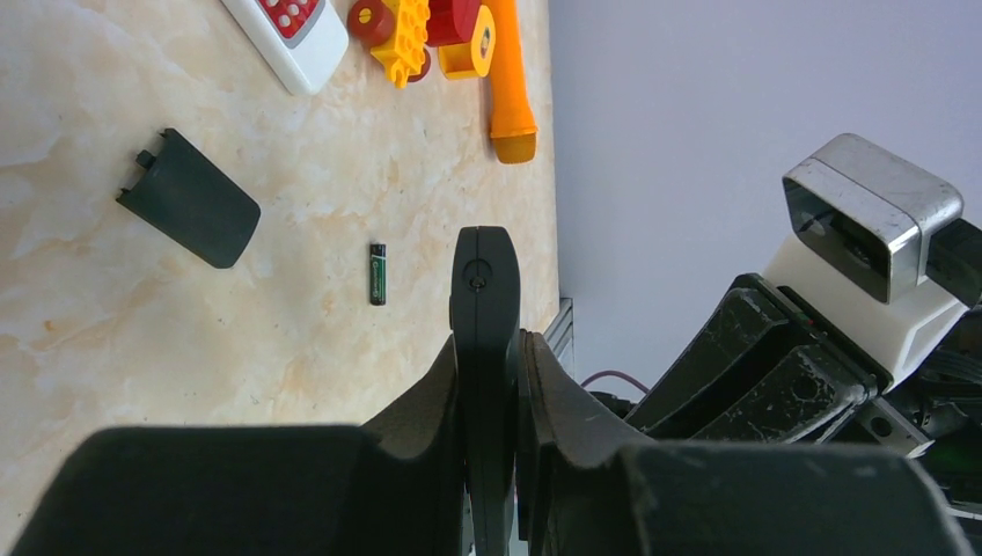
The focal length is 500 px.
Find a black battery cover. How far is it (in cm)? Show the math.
Position in the image: (189, 212)
Endpoints: (137, 160), (251, 237)
Size in the image = √((251 - 137)² + (237 - 160)²) = 138 px
Actual size ≈ 5.8 cm
Depth = focal length · actual size / size in the image = 500 · 5.8 / 138 = 21.0 cm
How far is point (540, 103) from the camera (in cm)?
67.6
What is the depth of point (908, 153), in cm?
63.4
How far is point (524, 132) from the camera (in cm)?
50.3
